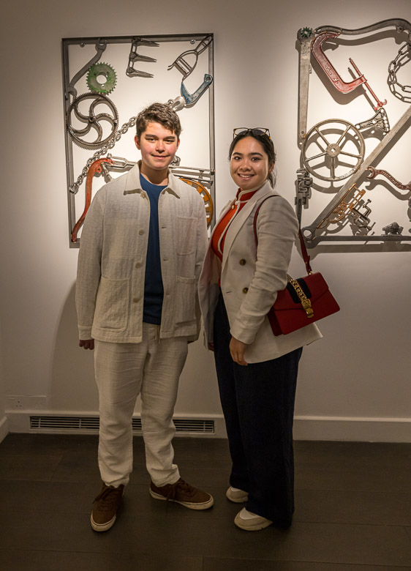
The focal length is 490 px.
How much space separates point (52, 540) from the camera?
187 centimetres

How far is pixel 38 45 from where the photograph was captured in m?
2.36

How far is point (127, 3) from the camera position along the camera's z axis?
2324mm

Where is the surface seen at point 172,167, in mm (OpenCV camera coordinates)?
(-159, -576, 2393)

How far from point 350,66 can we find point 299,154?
456 millimetres

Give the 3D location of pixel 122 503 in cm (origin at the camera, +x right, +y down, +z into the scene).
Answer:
(-35, 93, 210)

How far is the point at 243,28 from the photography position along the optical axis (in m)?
2.31

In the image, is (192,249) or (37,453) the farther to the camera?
(37,453)

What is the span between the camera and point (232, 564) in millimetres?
1756

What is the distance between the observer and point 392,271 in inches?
98.1

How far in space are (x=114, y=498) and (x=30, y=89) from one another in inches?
75.9

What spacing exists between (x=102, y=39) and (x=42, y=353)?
5.31 ft

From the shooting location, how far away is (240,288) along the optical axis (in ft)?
5.65

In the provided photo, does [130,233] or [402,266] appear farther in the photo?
[402,266]

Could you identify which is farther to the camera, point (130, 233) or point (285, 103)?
point (285, 103)

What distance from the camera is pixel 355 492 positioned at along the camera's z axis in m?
2.18

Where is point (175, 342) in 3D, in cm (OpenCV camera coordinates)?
(-12, 23, 199)

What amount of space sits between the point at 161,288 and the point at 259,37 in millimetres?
1313

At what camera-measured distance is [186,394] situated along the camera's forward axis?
267 cm

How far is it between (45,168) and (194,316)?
1145mm

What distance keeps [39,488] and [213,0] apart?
7.82 ft
